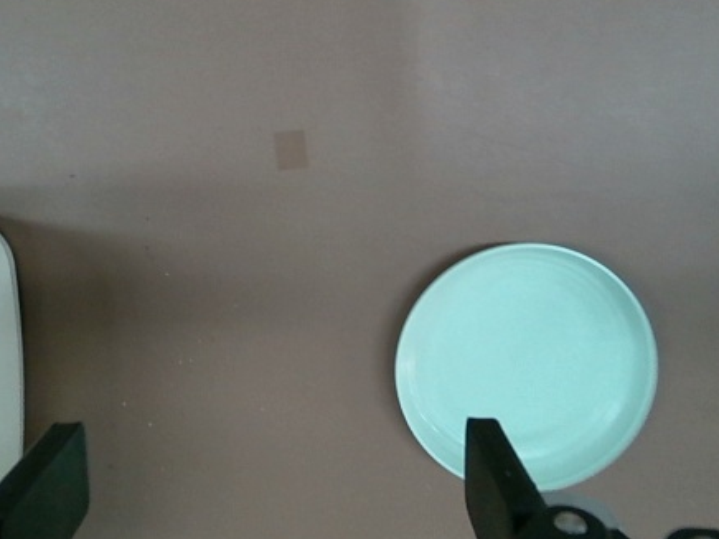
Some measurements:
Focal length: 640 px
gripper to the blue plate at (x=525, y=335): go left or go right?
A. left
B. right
B.
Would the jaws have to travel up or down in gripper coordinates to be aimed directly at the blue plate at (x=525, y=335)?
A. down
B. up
A.
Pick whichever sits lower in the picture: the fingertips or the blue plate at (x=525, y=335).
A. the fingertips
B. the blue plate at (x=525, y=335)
A.
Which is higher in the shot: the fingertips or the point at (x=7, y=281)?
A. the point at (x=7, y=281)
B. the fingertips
A.
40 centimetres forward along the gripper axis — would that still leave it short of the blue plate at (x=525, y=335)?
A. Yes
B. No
B.
